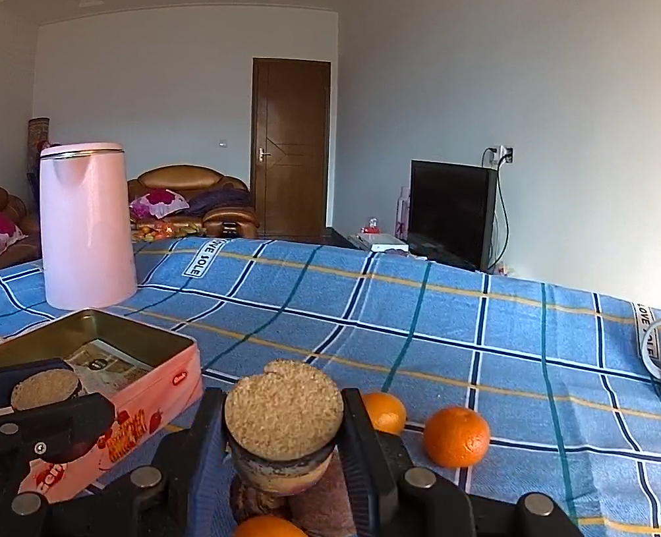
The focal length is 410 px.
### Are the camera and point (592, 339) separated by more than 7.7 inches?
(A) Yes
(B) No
(A)

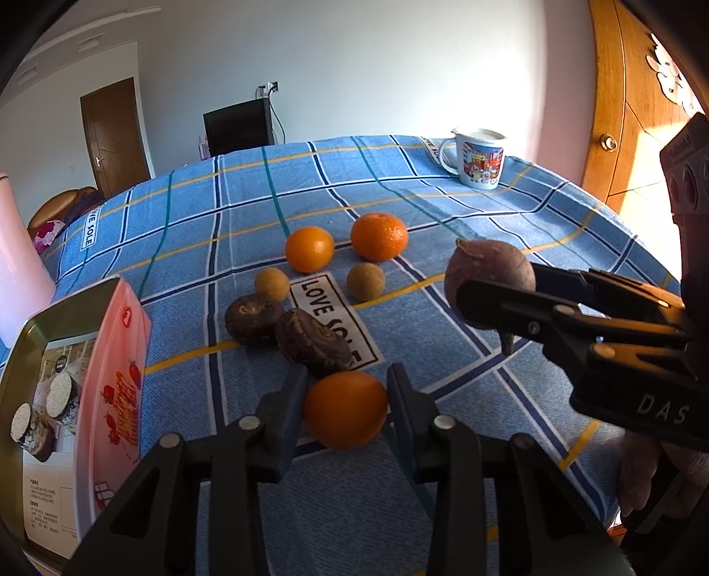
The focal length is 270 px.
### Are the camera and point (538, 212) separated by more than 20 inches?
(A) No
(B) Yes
(A)

